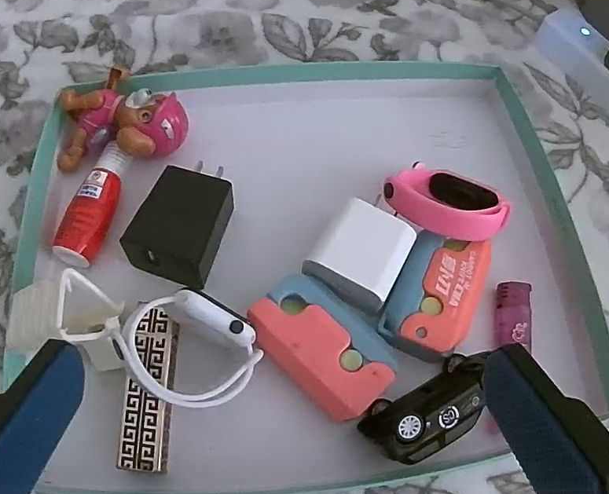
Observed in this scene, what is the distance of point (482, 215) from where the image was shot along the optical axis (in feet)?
0.744

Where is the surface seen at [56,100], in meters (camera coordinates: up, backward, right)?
(0.086, -0.254, -0.149)

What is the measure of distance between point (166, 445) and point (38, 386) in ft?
0.429

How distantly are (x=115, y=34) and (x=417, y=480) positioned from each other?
34.8cm

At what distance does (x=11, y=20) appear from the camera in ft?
1.083

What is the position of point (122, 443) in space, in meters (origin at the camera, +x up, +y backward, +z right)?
(-0.088, -0.189, -0.078)

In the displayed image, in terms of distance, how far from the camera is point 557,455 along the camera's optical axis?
0.074 metres

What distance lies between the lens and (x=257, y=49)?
1.048ft

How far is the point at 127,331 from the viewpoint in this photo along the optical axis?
0.179 m

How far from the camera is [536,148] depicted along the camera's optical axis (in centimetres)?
26.4

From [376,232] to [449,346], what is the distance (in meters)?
0.063

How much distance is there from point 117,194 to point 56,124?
0.065m

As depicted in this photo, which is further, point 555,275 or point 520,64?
point 520,64

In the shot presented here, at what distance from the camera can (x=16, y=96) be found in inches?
11.50

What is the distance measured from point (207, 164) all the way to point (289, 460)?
16.6 cm

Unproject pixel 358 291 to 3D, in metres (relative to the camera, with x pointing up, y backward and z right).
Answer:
(-0.021, -0.220, 0.025)

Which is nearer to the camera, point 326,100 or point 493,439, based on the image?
point 493,439

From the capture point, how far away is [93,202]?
0.770ft

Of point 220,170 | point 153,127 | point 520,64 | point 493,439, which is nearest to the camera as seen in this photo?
point 493,439

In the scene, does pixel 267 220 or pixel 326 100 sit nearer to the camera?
pixel 267 220

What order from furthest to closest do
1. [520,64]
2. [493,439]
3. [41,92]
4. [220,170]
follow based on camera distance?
[520,64] → [41,92] → [220,170] → [493,439]

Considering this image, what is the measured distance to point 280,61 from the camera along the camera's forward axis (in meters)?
0.318

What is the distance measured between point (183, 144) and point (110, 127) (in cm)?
4.6
